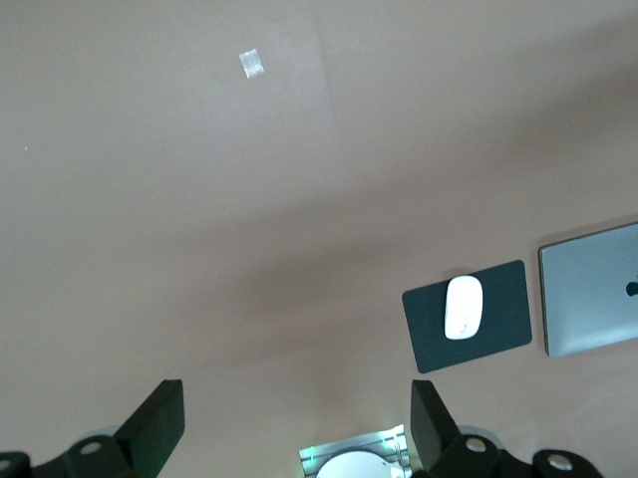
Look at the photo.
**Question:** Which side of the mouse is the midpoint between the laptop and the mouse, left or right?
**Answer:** right

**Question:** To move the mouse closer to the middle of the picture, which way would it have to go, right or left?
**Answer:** left

